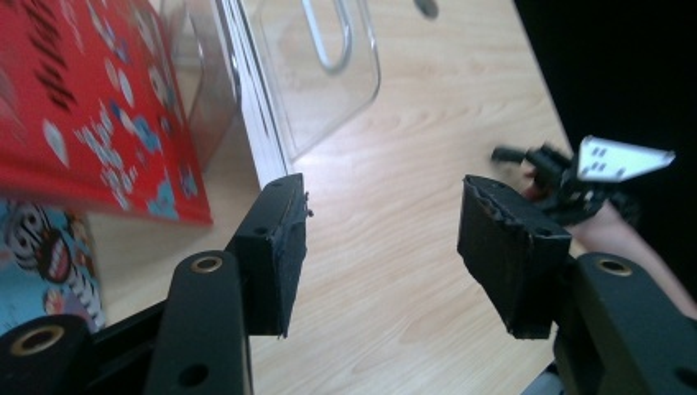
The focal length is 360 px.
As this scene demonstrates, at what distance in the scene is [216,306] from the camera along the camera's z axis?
0.059m

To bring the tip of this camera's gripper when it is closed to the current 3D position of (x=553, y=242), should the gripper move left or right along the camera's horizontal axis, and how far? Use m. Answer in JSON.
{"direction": "right", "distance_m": 0.031}

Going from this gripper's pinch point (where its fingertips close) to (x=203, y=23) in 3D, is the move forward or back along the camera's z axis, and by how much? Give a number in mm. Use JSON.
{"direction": "forward", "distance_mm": 103}

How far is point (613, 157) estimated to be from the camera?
38.9cm

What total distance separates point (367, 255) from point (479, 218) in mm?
260

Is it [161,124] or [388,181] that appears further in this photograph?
[388,181]

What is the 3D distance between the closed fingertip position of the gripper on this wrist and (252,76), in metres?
0.125

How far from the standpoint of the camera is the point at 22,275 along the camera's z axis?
0.166 m

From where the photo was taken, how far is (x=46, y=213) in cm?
19.5

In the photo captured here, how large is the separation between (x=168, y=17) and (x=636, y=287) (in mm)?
353

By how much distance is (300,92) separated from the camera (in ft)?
0.947

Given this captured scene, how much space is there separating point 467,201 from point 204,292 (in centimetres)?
7.4

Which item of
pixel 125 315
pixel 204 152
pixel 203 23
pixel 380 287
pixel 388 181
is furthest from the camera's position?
pixel 388 181

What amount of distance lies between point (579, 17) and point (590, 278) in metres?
0.845

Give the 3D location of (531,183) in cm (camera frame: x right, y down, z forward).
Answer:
(27.6, -2.0, 52.9)

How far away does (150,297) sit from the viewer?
0.247m

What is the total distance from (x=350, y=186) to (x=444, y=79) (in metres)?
0.237

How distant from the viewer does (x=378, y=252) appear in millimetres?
357

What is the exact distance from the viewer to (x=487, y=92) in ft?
1.753

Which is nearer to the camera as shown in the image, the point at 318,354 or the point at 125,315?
the point at 125,315

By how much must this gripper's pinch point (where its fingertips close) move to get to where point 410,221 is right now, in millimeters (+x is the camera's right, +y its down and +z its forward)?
(58, 20, 277)

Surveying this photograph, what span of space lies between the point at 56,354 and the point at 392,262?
32.7cm

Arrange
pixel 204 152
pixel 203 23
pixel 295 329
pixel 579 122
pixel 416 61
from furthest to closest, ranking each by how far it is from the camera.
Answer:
pixel 579 122 → pixel 416 61 → pixel 295 329 → pixel 204 152 → pixel 203 23

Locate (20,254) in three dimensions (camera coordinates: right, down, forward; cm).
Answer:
(-15.6, 2.8, 16.9)

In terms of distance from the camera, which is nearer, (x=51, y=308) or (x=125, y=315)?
(x=51, y=308)

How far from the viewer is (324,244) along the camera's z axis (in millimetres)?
328

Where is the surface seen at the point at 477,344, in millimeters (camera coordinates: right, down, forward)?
(146, 165, 396)
